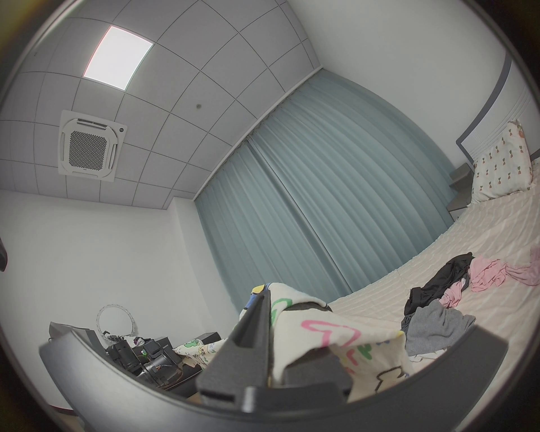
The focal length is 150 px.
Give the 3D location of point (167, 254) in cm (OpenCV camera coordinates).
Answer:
(-171.4, 63.9, 210.0)

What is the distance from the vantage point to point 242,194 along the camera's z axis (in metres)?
2.114

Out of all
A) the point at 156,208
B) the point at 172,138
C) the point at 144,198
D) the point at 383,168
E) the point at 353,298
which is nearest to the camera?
the point at 353,298

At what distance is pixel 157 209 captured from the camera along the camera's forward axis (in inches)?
94.76

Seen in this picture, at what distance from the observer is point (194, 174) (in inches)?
90.79

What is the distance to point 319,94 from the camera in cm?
156.2

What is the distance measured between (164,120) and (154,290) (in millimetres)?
2265

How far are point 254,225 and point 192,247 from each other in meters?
1.121

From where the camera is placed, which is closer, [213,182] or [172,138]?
[172,138]

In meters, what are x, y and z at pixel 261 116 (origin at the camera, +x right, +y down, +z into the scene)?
(-0.123, -1.534, 1.981)

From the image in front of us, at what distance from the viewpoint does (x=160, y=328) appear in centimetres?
133.5

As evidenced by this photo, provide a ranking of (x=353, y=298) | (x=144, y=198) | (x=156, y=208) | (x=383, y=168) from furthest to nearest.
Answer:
(x=156, y=208)
(x=144, y=198)
(x=383, y=168)
(x=353, y=298)

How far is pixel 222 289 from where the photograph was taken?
208.6 centimetres

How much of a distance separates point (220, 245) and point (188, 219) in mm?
809

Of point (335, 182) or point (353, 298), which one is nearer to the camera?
point (353, 298)

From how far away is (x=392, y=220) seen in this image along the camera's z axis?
1.123m

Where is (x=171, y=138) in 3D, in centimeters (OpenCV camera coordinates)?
(-130.9, -103.5, 157.5)

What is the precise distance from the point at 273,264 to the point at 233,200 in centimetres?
111.6

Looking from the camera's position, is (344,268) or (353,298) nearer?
(353,298)

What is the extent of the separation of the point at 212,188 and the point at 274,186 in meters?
1.295

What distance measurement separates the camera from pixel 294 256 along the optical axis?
64.12 inches

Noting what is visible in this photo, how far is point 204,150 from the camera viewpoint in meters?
2.028

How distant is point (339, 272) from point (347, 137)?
1455mm
